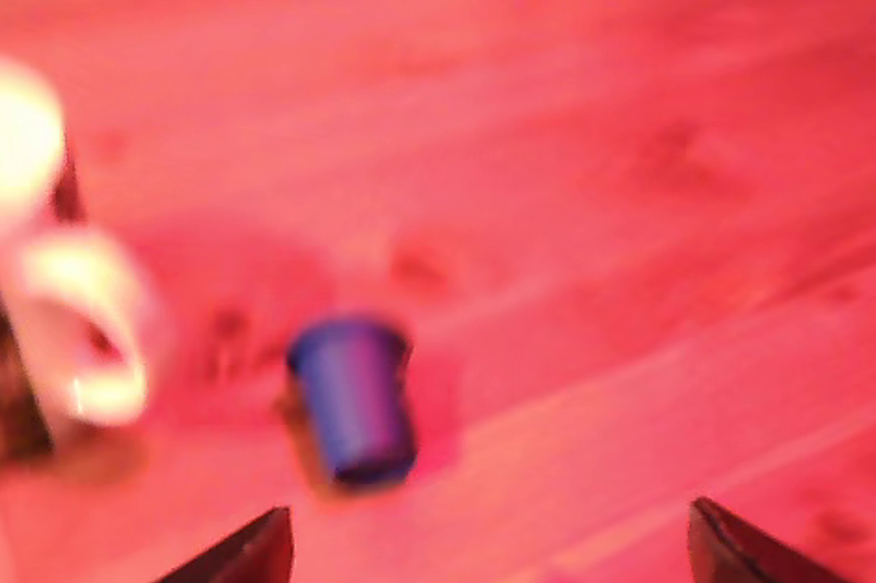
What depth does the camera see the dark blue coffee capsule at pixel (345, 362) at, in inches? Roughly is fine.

9 inches.

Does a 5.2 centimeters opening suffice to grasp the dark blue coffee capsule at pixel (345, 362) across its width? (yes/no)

Yes.

